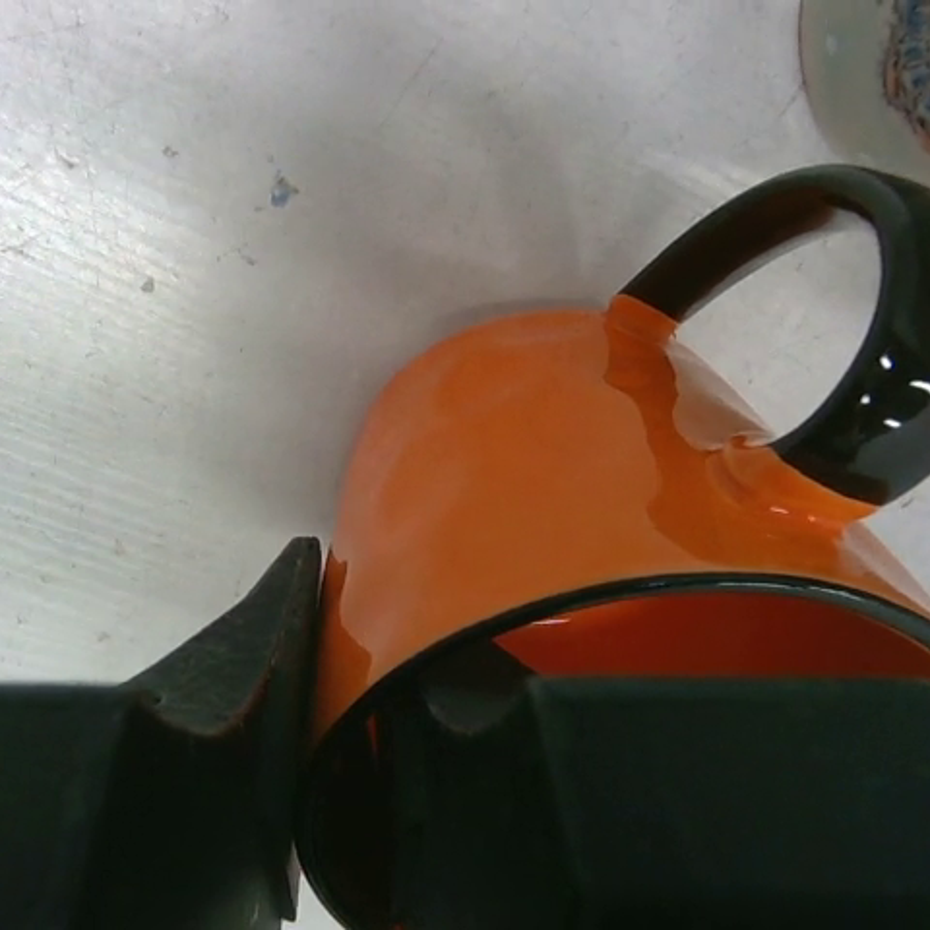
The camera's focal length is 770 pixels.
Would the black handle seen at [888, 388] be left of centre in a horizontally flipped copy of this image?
yes
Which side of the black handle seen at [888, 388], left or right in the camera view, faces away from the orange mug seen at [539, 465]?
right
